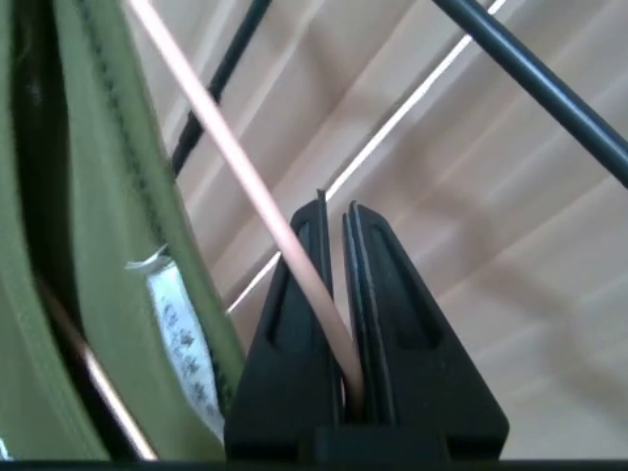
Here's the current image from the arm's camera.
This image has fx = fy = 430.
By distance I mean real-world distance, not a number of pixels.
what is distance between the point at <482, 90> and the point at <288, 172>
0.362 meters

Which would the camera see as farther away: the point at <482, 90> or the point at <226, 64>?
the point at <226, 64>

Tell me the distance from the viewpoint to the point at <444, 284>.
0.713 meters

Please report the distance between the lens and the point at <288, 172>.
0.795 meters

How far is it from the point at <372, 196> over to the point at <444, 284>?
0.189 meters

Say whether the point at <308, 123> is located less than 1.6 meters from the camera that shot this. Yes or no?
yes

